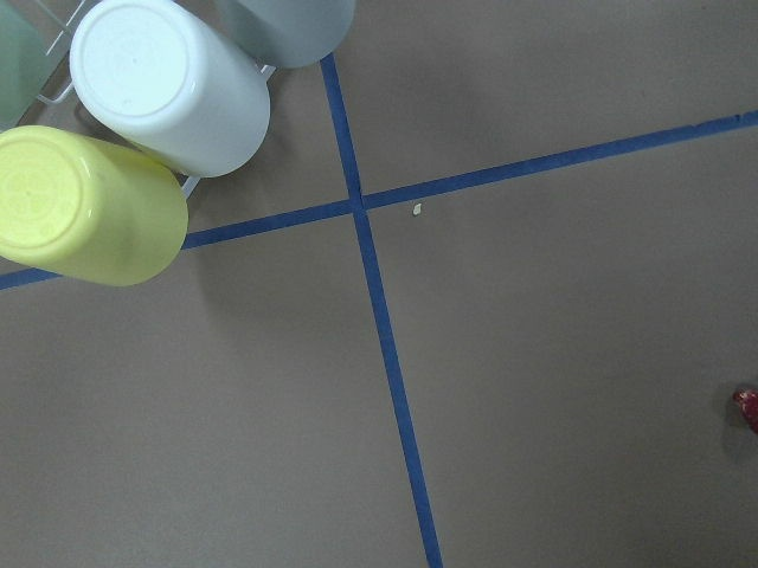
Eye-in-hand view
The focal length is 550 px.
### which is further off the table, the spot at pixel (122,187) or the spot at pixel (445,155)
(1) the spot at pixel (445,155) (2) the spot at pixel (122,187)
(2) the spot at pixel (122,187)

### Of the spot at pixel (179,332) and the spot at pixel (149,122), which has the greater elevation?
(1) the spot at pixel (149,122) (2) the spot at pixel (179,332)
(1) the spot at pixel (149,122)

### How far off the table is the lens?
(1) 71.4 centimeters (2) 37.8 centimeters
(2) 37.8 centimeters

